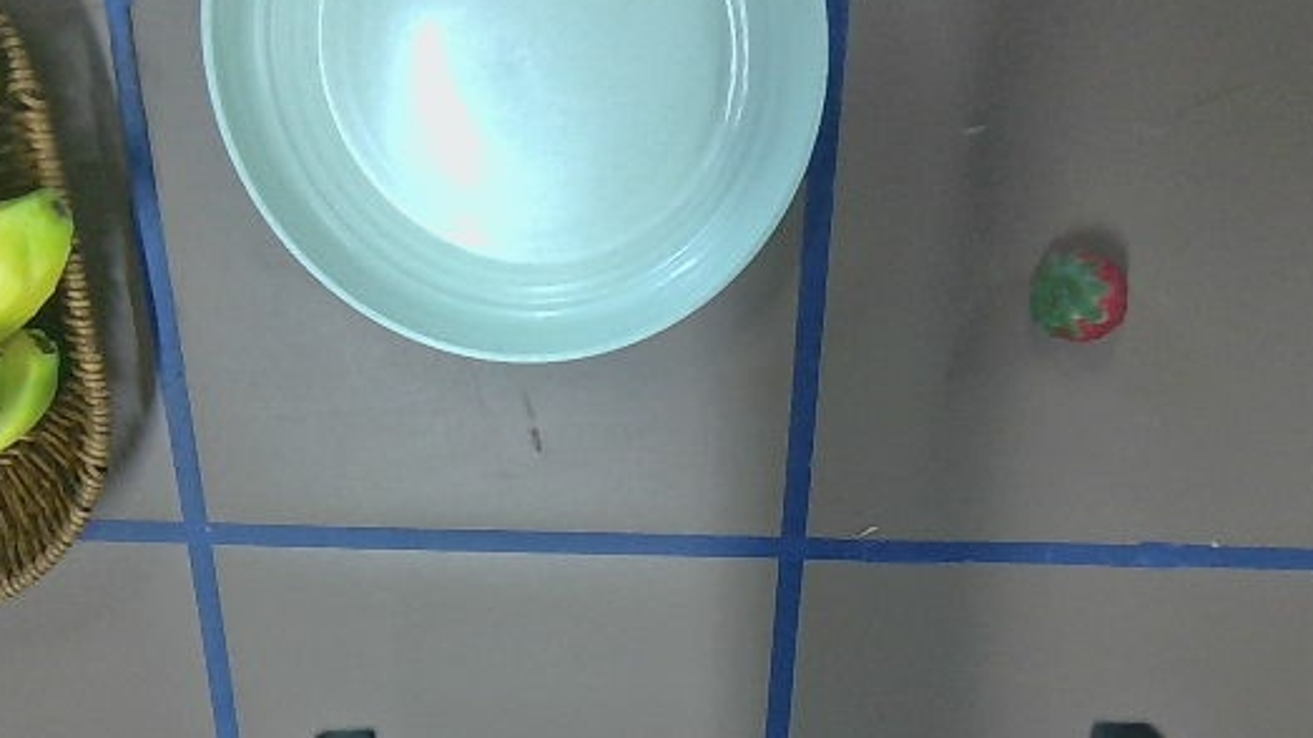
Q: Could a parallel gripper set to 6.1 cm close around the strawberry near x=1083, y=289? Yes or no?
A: Yes
